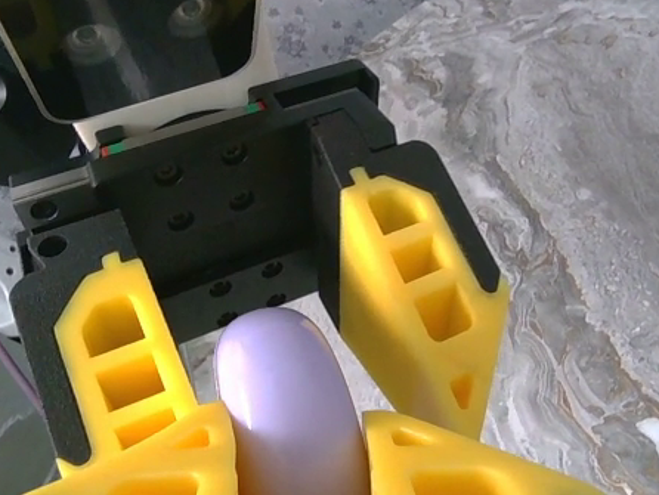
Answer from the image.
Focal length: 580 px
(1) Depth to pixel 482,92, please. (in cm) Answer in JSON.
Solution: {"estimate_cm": 55.7}
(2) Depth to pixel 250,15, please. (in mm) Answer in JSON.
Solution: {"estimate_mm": 102}
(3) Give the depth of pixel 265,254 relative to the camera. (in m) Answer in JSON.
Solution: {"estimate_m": 0.158}
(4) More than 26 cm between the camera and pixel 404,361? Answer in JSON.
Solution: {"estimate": false}
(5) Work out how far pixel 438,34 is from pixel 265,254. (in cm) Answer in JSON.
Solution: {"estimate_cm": 55.7}
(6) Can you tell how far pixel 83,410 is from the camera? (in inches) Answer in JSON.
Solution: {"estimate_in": 4.0}
